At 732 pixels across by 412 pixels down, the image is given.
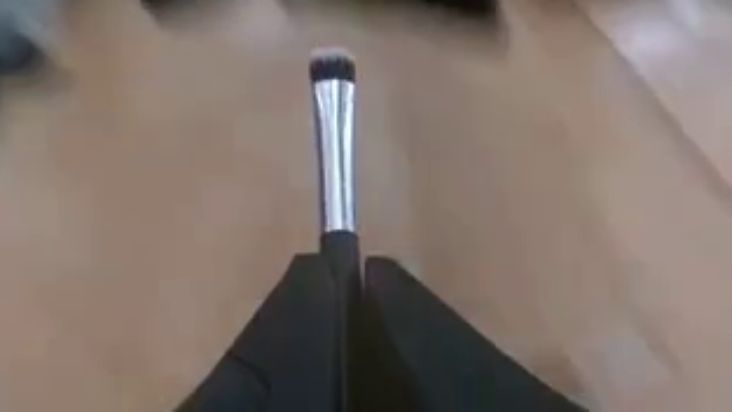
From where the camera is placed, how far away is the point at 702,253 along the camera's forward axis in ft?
0.99

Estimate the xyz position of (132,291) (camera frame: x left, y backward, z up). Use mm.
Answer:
(82, -260, -30)

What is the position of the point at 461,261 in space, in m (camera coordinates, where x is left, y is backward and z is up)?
(-0.034, -0.287, -0.020)

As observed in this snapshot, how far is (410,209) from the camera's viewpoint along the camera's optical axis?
30.9 centimetres

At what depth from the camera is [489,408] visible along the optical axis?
68mm

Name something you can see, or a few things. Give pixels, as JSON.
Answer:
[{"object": "brush", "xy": [333, 148]}]

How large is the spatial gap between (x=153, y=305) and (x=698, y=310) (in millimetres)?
187

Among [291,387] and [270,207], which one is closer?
[291,387]

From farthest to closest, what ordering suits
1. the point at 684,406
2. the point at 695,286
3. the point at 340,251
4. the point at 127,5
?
1. the point at 127,5
2. the point at 695,286
3. the point at 684,406
4. the point at 340,251

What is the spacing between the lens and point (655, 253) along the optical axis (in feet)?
0.99

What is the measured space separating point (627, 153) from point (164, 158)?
0.21 meters

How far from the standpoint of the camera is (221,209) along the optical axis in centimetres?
29.9

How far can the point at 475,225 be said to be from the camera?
304 mm

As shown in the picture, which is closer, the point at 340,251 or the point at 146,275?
the point at 340,251

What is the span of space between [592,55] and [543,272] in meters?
0.19

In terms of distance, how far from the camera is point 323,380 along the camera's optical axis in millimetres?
72

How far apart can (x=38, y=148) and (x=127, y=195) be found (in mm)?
57

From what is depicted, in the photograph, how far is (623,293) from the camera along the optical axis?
0.28m
